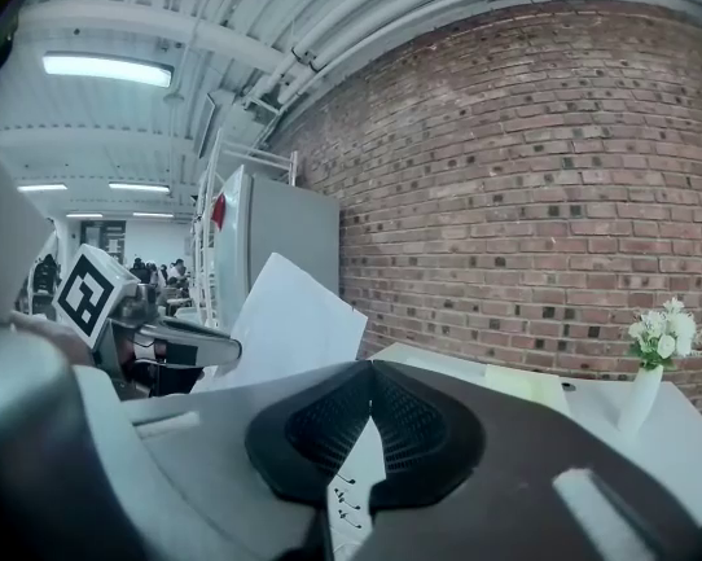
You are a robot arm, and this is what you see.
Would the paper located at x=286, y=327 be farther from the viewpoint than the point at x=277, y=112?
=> No
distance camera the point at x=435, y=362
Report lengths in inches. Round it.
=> Somewhere near 28 inches.
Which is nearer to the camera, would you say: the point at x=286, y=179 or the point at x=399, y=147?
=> Going with the point at x=399, y=147.
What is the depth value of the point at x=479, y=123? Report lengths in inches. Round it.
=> Approximately 22 inches.
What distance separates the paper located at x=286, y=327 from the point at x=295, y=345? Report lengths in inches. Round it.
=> About 1 inch apart.
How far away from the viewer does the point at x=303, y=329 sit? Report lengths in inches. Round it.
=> 9 inches.
